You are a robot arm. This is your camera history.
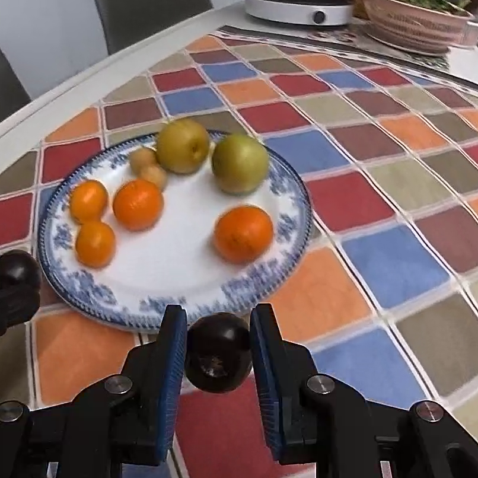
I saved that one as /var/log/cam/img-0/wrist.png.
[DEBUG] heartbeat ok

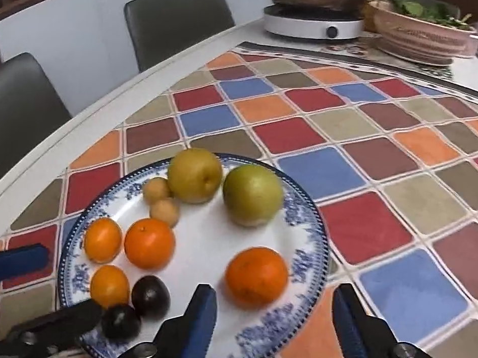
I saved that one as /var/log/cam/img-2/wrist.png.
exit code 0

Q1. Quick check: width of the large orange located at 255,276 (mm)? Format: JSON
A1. {"result_mm": 44}

